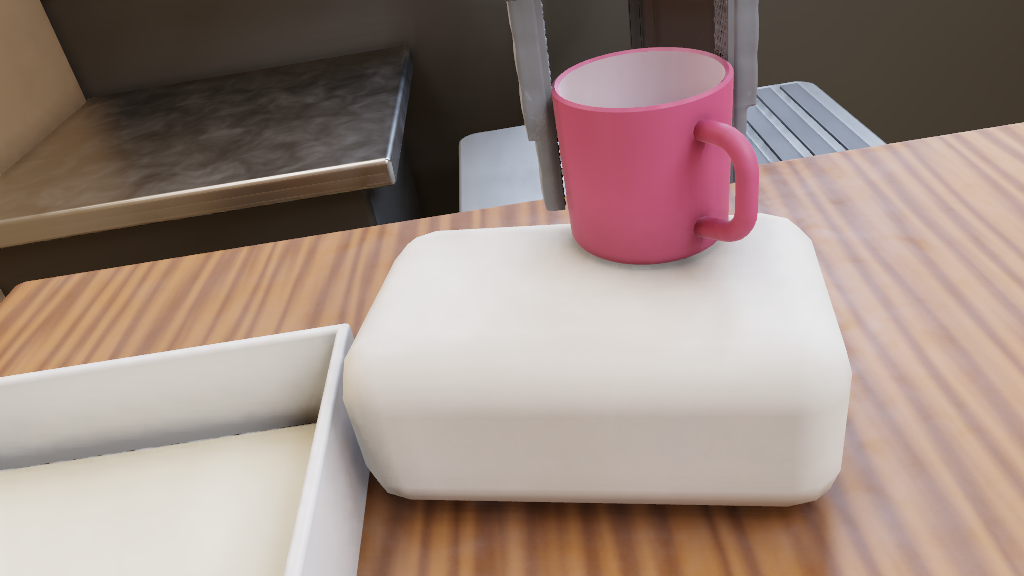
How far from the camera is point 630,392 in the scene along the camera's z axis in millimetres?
367

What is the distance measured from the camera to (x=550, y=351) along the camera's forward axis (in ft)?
1.24

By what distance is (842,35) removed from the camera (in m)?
1.47

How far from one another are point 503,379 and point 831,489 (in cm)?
19.0

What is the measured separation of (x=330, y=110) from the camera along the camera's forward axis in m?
1.19

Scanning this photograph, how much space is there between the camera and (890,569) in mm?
374

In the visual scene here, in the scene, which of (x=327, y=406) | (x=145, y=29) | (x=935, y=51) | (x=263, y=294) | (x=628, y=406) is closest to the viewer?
(x=628, y=406)

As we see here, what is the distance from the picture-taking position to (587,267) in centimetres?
43.1

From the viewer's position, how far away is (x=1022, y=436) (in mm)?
428

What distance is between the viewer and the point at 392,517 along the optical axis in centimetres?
44.6

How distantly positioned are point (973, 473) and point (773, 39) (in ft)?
4.00

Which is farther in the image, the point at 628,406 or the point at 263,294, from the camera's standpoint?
the point at 263,294

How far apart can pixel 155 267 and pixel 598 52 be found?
0.97 m

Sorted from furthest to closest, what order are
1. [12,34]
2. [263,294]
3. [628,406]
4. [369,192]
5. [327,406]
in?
1. [12,34]
2. [369,192]
3. [263,294]
4. [327,406]
5. [628,406]

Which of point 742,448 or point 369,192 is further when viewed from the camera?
point 369,192

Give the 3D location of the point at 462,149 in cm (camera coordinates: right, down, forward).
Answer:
(-7.4, -20.8, 117.2)

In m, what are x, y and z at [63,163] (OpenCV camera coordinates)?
(-0.667, -0.185, 1.162)

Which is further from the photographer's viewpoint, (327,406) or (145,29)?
(145,29)

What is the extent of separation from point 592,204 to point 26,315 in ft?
1.87

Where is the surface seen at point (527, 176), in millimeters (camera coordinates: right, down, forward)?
(21, -151, 1060)

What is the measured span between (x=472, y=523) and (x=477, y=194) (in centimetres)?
65.4

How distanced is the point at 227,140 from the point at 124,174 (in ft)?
0.48

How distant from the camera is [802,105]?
111.4cm
